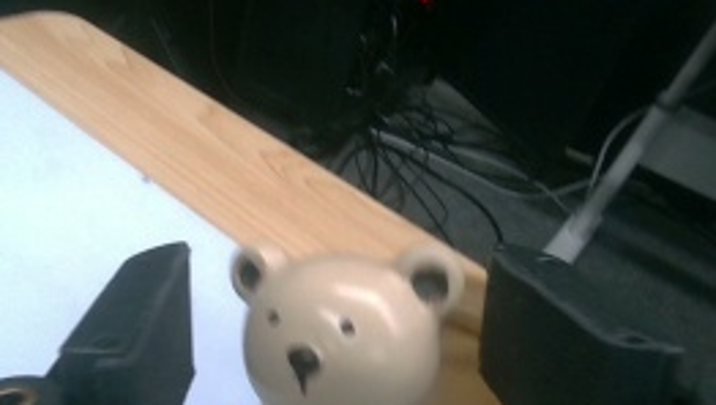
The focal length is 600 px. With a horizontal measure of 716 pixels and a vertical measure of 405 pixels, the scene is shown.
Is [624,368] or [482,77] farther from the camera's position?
[482,77]

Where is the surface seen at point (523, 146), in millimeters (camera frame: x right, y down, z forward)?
(425, -143, 1650)

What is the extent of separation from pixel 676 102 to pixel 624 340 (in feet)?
4.605

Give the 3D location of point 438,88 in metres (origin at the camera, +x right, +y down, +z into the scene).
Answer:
(0.237, -0.343, 1.901)

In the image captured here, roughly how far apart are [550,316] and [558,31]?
155.6cm

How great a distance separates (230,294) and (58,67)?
0.651 ft

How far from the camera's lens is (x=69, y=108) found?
0.950ft

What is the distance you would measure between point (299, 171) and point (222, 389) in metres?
0.152

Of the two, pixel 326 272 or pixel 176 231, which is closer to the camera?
pixel 326 272

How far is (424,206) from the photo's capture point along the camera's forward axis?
153.5 cm

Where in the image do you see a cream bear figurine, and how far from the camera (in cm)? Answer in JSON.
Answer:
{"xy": [337, 343], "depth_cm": 6.3}

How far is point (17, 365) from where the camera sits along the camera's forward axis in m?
0.158

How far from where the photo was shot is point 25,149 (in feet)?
0.765

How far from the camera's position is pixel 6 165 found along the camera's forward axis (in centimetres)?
22.2

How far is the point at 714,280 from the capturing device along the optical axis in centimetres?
159.0

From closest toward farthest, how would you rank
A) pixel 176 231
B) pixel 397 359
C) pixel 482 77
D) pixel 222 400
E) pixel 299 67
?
1. pixel 397 359
2. pixel 222 400
3. pixel 176 231
4. pixel 299 67
5. pixel 482 77

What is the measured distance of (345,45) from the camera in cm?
134.2

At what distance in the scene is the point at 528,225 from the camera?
159.2cm
